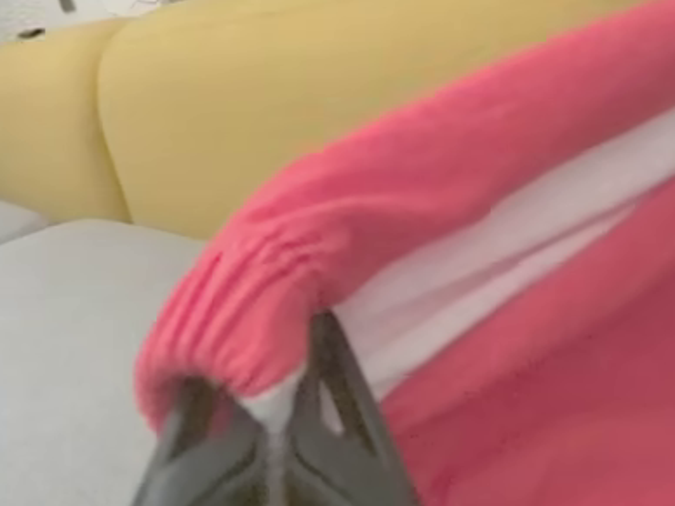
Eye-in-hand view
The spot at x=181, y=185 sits 137 centimeters from the camera.
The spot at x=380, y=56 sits 93 centimeters from the camera.
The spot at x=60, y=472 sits 67 centimeters from the camera.
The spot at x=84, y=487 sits 65 centimeters from the camera.
